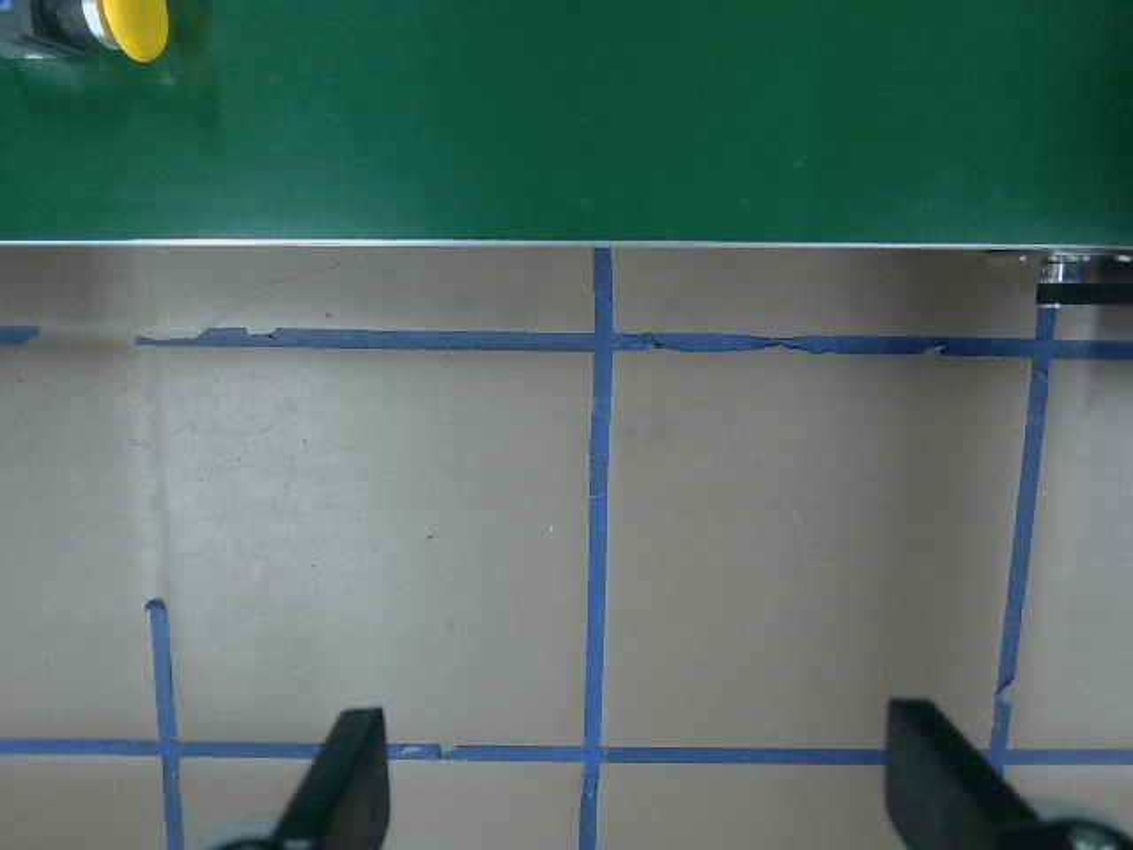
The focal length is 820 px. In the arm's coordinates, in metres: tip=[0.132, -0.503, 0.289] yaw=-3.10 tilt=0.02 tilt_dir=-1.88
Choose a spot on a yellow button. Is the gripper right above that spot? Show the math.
Yellow button: at (151, 34)
Going straight down, the gripper lands at: (590, 479)
Error right in the image: about -0.180 m
Error up in the image: about 0.206 m
Image right, in the arm's axes = (cos(yaw), sin(yaw)) = (cos(-3.10), sin(-3.10)) = (-0.999, -0.042)
Image up, in the arm's axes = (-sin(yaw), cos(yaw)) = (0.042, -0.999)
Move = error right * image right + error up * image up = -0.180 * (-0.999, -0.042) + 0.206 * (0.042, -0.999) = (0.188, -0.198) m
New position = tip + move = (0.132, -0.503) + (0.188, -0.198) = (0.320, -0.701) m
Length of the move = sqrt(0.188^2 + (-0.198)^2) = 0.273 m
Lined up (within 0.02 m)? 0.273 >= 0.02, so no
